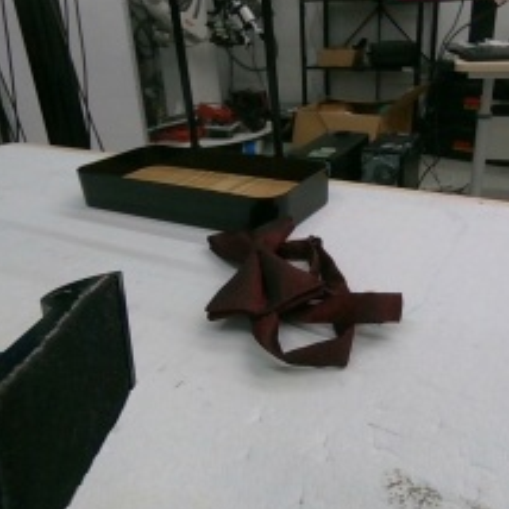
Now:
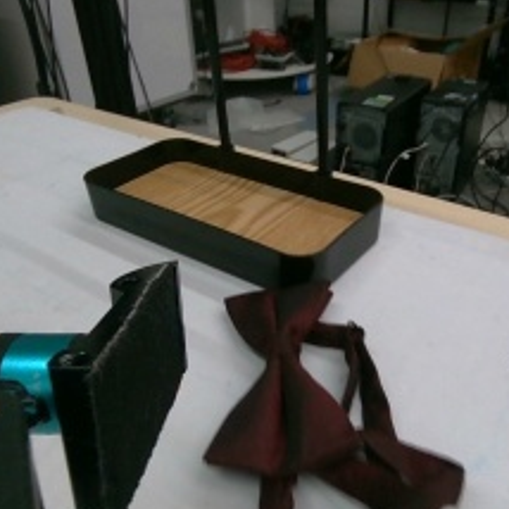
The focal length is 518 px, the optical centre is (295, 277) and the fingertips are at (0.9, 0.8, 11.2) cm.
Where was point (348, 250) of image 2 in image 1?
[305, 203]
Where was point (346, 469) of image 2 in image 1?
[314, 309]
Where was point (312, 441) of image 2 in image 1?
[288, 289]
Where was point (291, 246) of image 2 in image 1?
[258, 194]
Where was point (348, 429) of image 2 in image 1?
[316, 280]
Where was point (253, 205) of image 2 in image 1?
[223, 185]
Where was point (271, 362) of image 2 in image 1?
[250, 257]
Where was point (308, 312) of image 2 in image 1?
[276, 232]
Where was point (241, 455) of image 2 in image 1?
[234, 303]
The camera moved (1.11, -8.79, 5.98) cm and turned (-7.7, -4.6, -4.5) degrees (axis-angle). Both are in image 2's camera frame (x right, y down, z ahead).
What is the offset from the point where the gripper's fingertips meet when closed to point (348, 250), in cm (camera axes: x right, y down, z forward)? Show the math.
In image 1: (305, 203)
Lens distortion: small
Corrected for the turn = (305, 203) rotated by (7.7, 4.6, 4.5) degrees = (356, 132)
Parallax in y = 132 − 250 = -118 px
Pixels from centre = 132 − 277 = -145 px
Depth = (focal length × move down − pixels from centre × move ahead) / parallax = (518 × (-8.79) − (-145) × 5.98) / (-118) = (-4553.22 − (-867.1)) / (-118) = -3686.12 / (-118) = 31.2 cm
Right of the camera = (x − centre x) × depth / focal length = (348 − 295) × 31.2 / 518 = 3.2 cm
Down from the camera = (y − centre y) × depth / focal length = (250 − 277) × 31.2 / 518 = -1.6 cm
From the fingertips = (right, down, depth) − fingertips = (3.2, -1.6, 31.2) − (0.9, 0.8, 11.2) = (2.3, -2.4, 20.0) cm
Would closing now pinch that exact spot? no
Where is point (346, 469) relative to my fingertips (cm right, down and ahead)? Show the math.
In image 1: (314, 309)
Lens distortion: small
Corrected for the turn = (314, 309) rotated by (7.7, 4.6, 4.5) degrees = (356, 242)
Parallax in y = 242 − 469 = -227 px
Pixels from centre = 242 − 277 = -35 px
Depth = (focal length × move down − pixels from centre × move ahead) / parallax = (518 × (-8.79) − (-35) × 5.98) / (-227) = (-4553.22 − (-209.3)) / (-227) = -4343.92 / (-227) = 19.1 cm
Right of the camera = (x − centre x) × depth / focal length = (346 − 295) × 19.1 / 518 = 1.9 cm
Down from the camera = (y − centre y) × depth / focal length = (469 − 277) × 19.1 / 518 = 7.1 cm
From the fingertips = (right, down, depth) − fingertips = (1.9, 7.1, 19.1) − (0.9, 0.8, 11.2) = (1.0, 6.3, 7.9) cm
Would closing now pinch that exact spot? no
